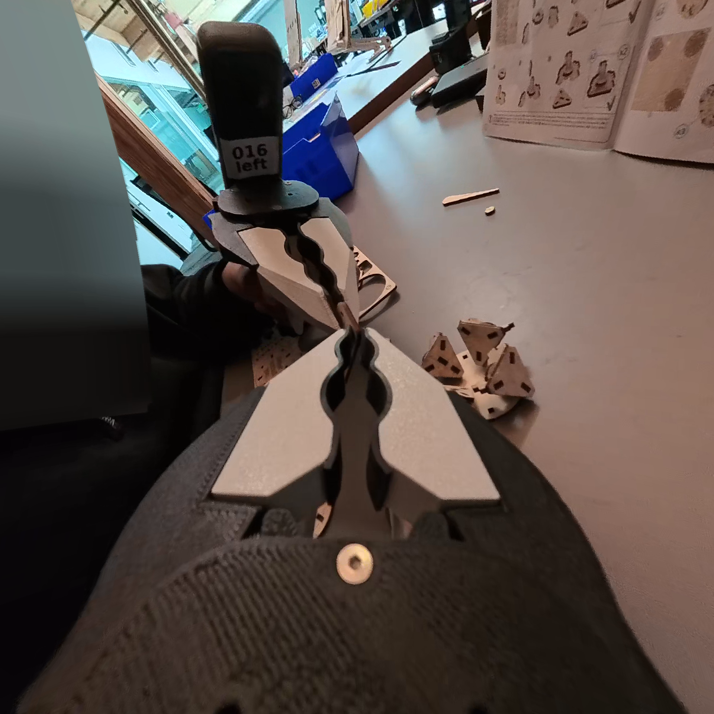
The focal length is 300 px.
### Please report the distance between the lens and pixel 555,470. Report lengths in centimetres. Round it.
around 14 centimetres

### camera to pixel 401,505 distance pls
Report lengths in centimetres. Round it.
around 7 centimetres

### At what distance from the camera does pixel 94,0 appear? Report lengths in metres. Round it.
around 4.21 metres

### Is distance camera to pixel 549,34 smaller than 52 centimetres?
yes

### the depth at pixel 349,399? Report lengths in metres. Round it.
around 0.24 metres

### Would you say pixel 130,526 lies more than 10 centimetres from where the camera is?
no

